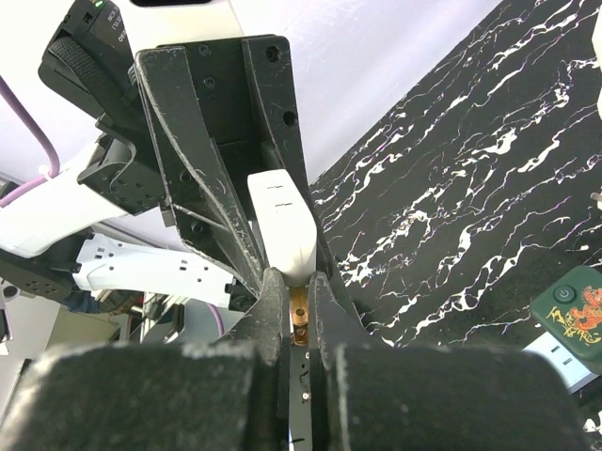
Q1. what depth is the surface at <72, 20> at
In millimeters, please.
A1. Approximately 209 mm.

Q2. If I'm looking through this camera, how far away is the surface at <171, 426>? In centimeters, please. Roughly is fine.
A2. Maybe 3 cm.

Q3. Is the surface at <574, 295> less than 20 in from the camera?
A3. Yes.

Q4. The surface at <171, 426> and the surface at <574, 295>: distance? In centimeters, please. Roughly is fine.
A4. About 32 cm, straight-line.

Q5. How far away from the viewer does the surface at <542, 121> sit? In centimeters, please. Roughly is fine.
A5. Its depth is about 45 cm.

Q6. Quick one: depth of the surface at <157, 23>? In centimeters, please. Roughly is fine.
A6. Roughly 17 cm.

